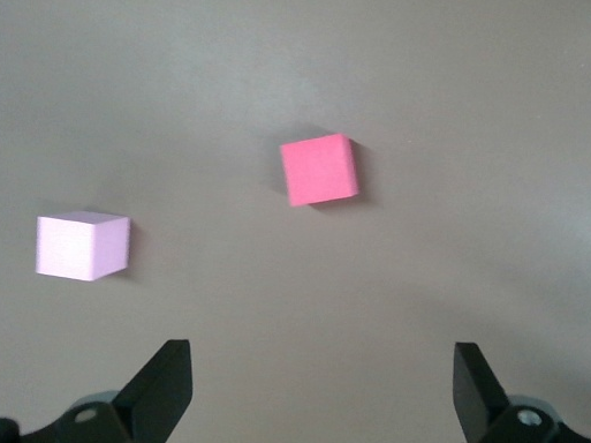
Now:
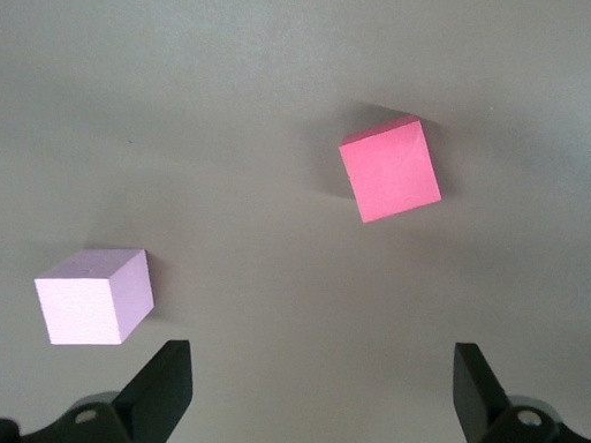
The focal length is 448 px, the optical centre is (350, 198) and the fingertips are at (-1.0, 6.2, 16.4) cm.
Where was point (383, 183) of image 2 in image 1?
[311, 177]
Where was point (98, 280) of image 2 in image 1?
[85, 224]
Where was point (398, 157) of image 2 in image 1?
[324, 159]
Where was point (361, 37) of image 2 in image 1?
[316, 76]
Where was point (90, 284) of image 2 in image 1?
[78, 226]
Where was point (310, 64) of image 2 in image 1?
[278, 91]
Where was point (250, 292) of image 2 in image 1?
[205, 264]
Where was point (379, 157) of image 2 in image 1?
[310, 157]
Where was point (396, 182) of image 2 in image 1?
[321, 178]
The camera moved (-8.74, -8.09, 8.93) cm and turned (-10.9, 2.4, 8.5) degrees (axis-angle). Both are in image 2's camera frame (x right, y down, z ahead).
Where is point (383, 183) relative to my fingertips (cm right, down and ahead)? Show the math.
Same point in image 1: (311, 177)
Lens distortion: small
Corrected for the turn = (311, 177) rotated by (10.9, -2.4, -8.5) degrees = (282, 97)
Disparity in x = 282 - 383 = -101 px
Pixels from centre = 282 - 350 = -68 px
Depth = (focal length * move right - pixels from centre * move ahead) / disparity = (448 * (-8.74) - (-68) * 8.93) / (-101) = (-3915.52 - (-607.24)) / (-101) = -3308.28 / (-101) = 32.8 cm
Right of the camera = (x - centre x) * depth / focal length = (383 - 350) * 32.8 / 448 = 2.4 cm
Down from the camera = (y - centre y) * depth / focal length = (183 - 198) * 32.8 / 448 = -1.1 cm
From the fingertips = (right, down, depth) - fingertips = (2.4, -1.1, 32.8) - (-1.0, 6.2, 16.4) = (3.4, -7.3, 16.4) cm
If I closed now, would that point be between the fingertips? no
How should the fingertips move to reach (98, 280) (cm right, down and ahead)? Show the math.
Same point in image 1: (85, 224)
Lens distortion: small
Corrected for the turn = (85, 224) rotated by (10.9, -2.4, -8.5) degrees = (60, 180)
Disparity in y = 180 - 280 = -100 px
Pixels from centre = 180 - 198 = -18 px
Depth = (focal length * move down - pixels from centre * move ahead) / disparity = (448 * (-8.09) - (-18) * 8.93) / (-100) = (-3624.32 - (-160.74)) / (-100) = -3463.58 / (-100) = 34.6 cm
Right of the camera ~ -19.7 cm
Down from the camera ~ 6.4 cm
From the fingertips = (right, down, depth) - fingertips = (-19.7, 6.4, 34.6) - (-1.0, 6.2, 16.4) = (-18.7, 0.2, 18.2) cm
If I closed now, would that point be between the fingertips? no
